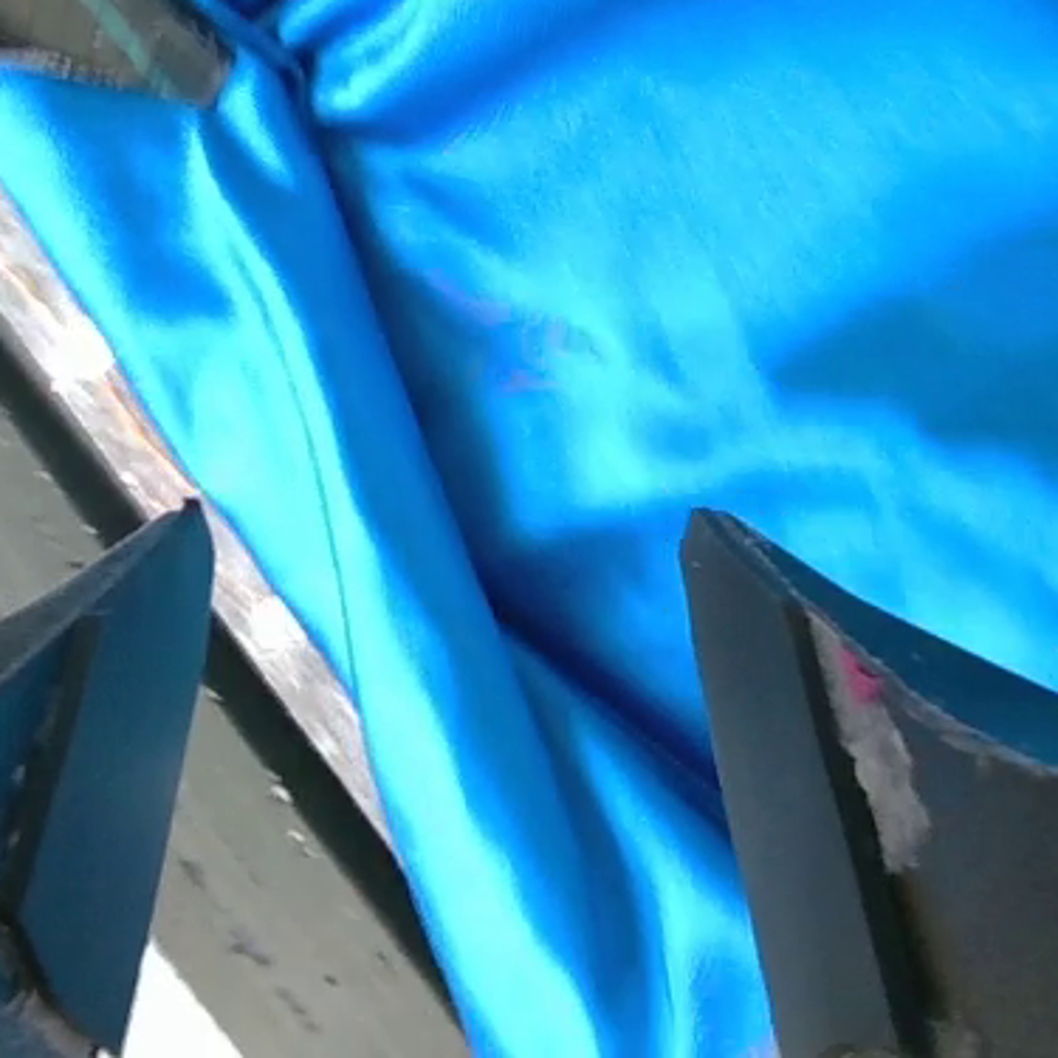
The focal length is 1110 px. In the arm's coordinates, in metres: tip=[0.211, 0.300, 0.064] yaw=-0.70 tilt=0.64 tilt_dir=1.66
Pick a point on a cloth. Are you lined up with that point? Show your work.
Cloth: at (833, 153)
Going straight down, the gripper lands at: (605, 375)
Error right in the image ~ 0.035 m
Error up in the image ~ 0.044 m
Image right, in the arm's axes = (cos(yaw), sin(yaw)) = (cos(-0.70), sin(-0.70)) = (0.765, -0.644)
Image up, in the arm's axes = (-sin(yaw), cos(yaw)) = (0.644, 0.765)
Move = error right * image right + error up * image up = 0.035 * (0.765, -0.644) + 0.044 * (0.644, 0.765) = (0.055, 0.011) m
Target = tip + move = (0.211, 0.300) + (0.055, 0.011) = (0.266, 0.311) m
Length of the move = sqrt(0.055**2 + 0.011**2) = 0.056 m
Lined up (within 0.02 m)? 0.056 >= 0.02, so no
